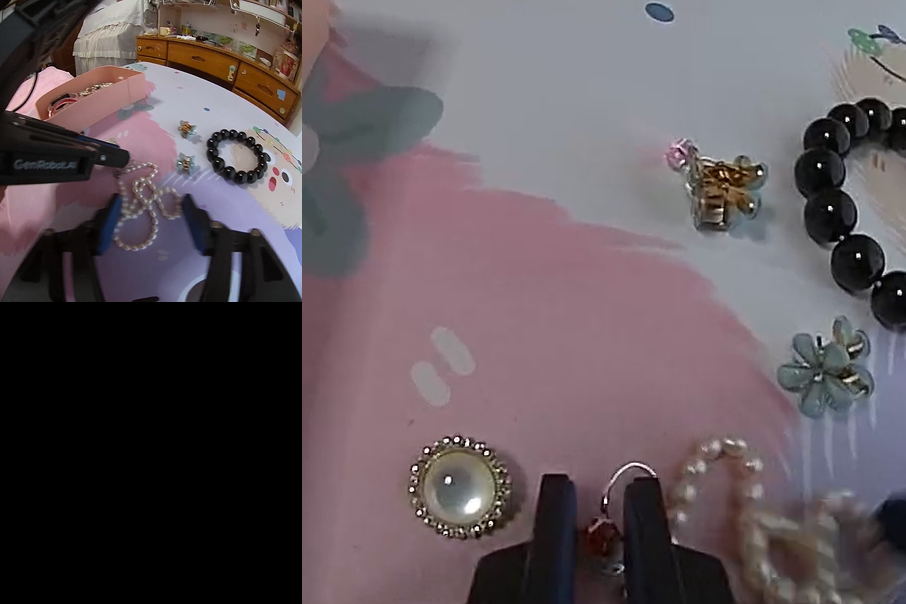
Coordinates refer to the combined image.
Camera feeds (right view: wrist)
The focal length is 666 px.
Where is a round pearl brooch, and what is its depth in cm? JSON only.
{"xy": [459, 490], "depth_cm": 12.6}
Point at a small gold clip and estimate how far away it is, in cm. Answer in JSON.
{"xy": [721, 191], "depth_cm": 16.2}
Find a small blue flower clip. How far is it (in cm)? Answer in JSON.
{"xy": [826, 371], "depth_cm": 15.9}
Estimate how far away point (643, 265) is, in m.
0.161
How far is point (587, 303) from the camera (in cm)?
15.2
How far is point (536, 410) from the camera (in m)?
0.138
